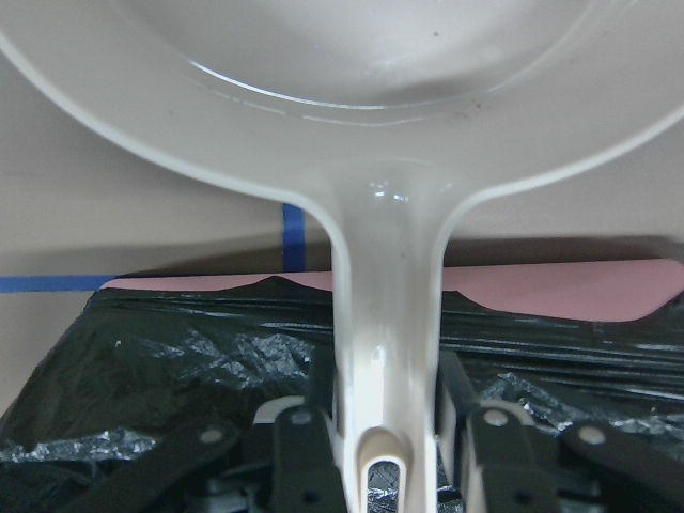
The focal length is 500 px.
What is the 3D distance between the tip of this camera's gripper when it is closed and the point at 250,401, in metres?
0.049

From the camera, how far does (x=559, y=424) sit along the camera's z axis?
164mm

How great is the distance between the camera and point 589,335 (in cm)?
20.1

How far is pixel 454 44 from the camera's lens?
0.572 ft

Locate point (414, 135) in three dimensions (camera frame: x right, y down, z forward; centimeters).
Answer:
(2.1, -3.9, 16.3)

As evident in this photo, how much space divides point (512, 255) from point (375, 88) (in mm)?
119

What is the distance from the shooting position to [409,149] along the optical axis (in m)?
0.156

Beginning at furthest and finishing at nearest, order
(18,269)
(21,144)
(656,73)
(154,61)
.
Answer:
(18,269) → (21,144) → (154,61) → (656,73)

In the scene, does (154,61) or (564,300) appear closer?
(154,61)

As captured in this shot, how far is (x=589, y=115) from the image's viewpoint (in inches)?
5.61

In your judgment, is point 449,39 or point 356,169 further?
point 449,39

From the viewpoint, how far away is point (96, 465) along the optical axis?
6.13 inches

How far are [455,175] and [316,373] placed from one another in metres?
0.067

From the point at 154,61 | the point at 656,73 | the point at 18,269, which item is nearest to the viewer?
the point at 656,73

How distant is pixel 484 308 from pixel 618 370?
56mm

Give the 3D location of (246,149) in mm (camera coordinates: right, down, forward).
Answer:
(-31, -32, 149)

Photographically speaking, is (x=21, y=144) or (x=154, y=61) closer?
(x=154, y=61)

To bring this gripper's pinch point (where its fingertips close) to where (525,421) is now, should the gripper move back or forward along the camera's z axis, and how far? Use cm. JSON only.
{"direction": "back", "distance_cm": 5.1}

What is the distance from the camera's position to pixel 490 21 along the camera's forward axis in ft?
0.561

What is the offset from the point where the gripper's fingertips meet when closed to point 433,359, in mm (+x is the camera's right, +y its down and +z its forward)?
(12, -9, -16)

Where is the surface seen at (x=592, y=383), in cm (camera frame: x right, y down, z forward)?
(8.6, 4.6, 17.7)

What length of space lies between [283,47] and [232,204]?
77 millimetres

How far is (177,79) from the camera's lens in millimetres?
166

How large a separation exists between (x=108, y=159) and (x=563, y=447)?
0.642ft

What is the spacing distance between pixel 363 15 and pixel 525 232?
0.131m

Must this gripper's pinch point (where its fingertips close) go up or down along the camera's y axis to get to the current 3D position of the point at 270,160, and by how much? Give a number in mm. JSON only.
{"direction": "up", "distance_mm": 66}

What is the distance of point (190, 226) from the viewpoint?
229 mm
